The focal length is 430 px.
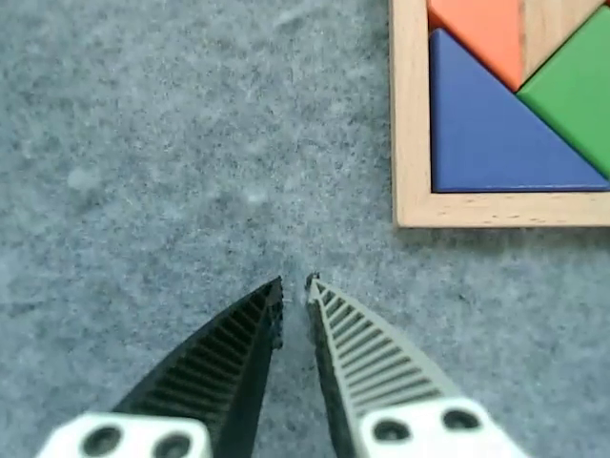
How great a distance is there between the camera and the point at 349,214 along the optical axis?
12.9 centimetres

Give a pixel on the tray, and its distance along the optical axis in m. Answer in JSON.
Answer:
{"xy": [410, 114], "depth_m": 0.121}

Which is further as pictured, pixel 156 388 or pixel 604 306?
pixel 604 306

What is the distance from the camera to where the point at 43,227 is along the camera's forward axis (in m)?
0.134

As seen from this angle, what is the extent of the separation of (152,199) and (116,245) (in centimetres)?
1.8

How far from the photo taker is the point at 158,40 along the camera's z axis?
0.135m

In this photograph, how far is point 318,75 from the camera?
0.132m

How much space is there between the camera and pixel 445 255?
0.127m

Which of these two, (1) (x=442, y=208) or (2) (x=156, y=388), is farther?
(1) (x=442, y=208)

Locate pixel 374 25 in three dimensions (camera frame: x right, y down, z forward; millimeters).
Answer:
(21, -62, 131)

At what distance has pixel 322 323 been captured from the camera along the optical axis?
0.107 meters

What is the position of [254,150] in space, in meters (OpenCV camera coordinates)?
(-0.015, -0.024, 0.132)

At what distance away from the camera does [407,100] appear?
0.398 ft

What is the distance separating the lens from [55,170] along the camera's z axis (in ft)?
0.443

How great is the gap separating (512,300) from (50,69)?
0.158m

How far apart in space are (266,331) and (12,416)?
0.088 m

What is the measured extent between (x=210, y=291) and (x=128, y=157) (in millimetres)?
49

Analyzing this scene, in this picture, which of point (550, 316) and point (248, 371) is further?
point (550, 316)
